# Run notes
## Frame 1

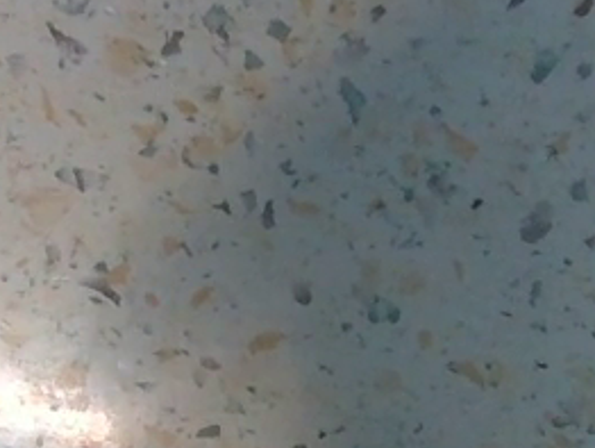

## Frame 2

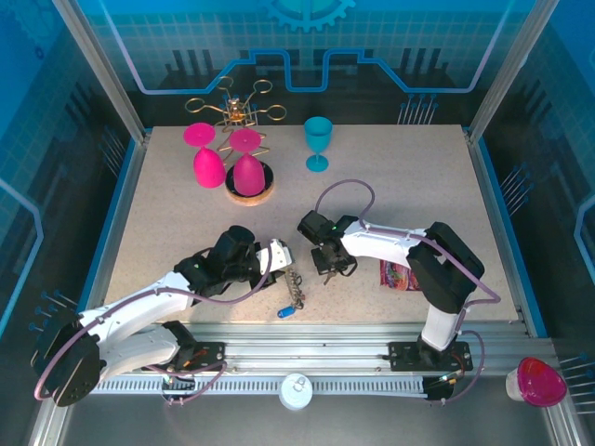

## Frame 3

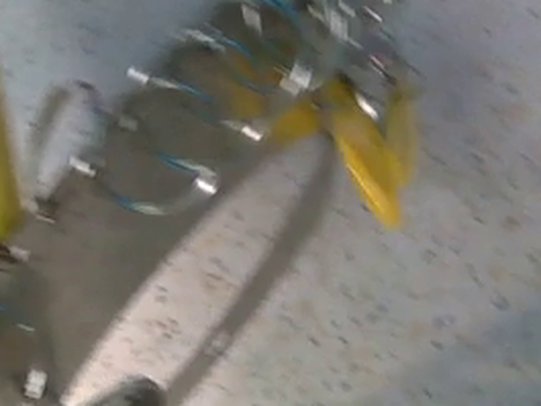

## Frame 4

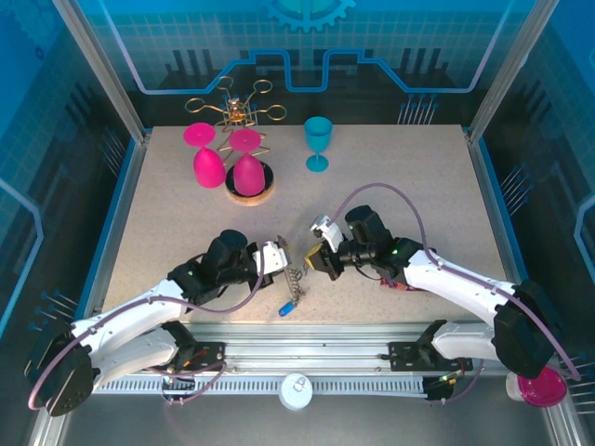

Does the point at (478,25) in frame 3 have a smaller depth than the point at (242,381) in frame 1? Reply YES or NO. NO
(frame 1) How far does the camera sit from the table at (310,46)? 8.9 centimetres
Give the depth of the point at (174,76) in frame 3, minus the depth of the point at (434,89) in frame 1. 3.8 centimetres
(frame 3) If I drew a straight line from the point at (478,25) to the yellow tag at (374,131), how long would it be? 14.0 centimetres
